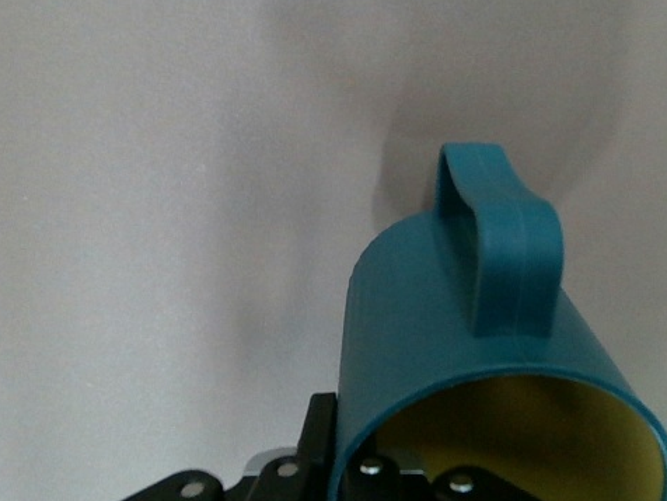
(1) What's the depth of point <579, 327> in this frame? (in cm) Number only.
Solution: 12.8
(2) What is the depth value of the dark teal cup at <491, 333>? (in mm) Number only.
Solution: 118
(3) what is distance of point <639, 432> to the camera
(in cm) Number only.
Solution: 13.2
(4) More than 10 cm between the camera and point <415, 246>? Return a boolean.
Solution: True
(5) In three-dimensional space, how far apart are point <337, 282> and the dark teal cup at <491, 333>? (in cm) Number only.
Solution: 12.8
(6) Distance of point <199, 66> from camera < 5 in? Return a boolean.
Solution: False
